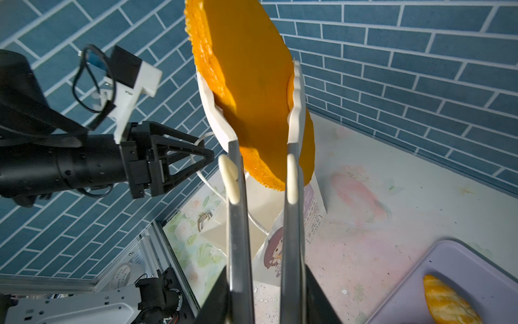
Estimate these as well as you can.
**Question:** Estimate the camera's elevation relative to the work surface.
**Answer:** 54.4cm

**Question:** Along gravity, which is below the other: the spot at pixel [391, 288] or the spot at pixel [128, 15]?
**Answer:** the spot at pixel [391, 288]

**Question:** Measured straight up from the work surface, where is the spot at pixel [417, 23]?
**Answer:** 31.3cm

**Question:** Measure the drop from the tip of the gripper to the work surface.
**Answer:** 44.4cm

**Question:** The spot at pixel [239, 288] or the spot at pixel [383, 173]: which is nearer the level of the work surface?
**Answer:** the spot at pixel [383, 173]

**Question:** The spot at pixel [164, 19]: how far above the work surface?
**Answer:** 44.3cm

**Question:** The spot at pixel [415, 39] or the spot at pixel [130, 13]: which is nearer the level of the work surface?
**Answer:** the spot at pixel [415, 39]

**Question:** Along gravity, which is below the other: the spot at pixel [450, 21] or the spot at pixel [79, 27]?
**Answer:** the spot at pixel [450, 21]

